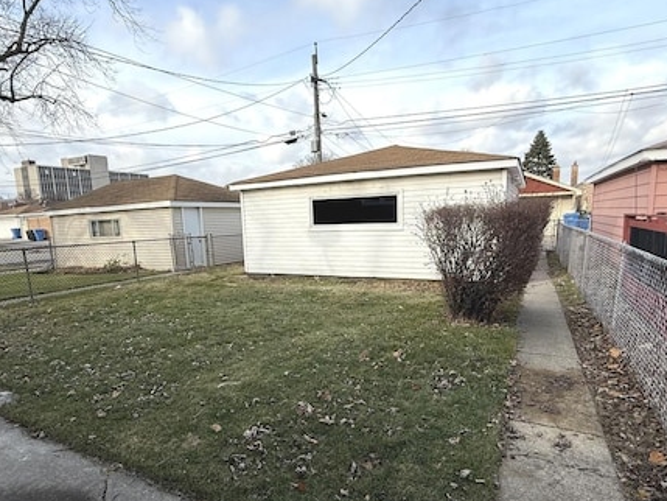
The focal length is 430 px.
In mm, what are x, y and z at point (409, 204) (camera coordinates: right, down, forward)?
(1833, -1077, 10619)

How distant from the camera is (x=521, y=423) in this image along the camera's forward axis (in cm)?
344

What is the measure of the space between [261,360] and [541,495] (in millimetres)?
3285

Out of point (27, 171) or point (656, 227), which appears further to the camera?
point (27, 171)

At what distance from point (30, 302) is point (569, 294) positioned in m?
12.0

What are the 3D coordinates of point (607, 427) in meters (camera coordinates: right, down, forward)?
(2.15, 1.40, 3.36)

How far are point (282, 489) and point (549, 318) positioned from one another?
5.80m

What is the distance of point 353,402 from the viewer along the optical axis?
3.82 meters

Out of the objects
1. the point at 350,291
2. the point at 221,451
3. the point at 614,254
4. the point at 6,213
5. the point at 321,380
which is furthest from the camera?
the point at 6,213

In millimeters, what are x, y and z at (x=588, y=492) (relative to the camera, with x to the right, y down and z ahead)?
(1528, 1457, 2536)

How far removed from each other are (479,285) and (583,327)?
1.67 meters

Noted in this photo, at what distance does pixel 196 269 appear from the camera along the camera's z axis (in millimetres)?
15901

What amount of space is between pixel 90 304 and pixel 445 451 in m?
8.90

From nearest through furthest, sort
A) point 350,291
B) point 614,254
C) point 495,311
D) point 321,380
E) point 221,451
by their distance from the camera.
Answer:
point 221,451 < point 321,380 < point 614,254 < point 495,311 < point 350,291

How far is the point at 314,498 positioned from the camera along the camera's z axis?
2502 millimetres

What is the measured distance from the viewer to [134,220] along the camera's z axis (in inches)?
682

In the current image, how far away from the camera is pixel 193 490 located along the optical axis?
2646mm

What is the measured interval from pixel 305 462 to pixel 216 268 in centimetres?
1391

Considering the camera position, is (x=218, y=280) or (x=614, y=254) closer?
(x=614, y=254)

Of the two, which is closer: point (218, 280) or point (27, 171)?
point (218, 280)

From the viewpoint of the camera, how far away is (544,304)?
26.6 ft

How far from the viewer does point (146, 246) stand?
1687cm

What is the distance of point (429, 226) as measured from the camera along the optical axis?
703 centimetres
